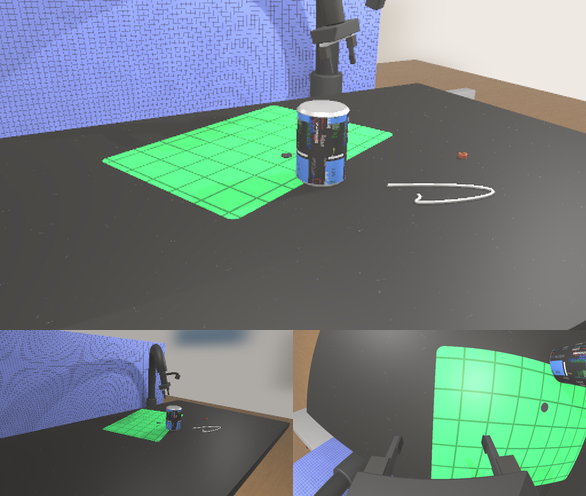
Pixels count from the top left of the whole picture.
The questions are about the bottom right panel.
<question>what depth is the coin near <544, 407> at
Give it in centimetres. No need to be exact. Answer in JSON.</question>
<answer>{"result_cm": 21}</answer>
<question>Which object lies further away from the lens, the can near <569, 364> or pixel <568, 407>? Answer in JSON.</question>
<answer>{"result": "pixel <568, 407>"}</answer>
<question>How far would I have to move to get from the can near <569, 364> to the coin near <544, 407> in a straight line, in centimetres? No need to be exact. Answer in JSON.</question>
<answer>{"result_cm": 10}</answer>
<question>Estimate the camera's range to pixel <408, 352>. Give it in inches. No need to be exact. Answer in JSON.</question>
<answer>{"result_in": 8}</answer>
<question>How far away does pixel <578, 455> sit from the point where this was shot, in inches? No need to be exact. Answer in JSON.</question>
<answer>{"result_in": 9}</answer>
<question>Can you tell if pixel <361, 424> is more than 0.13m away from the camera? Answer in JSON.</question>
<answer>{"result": true}</answer>
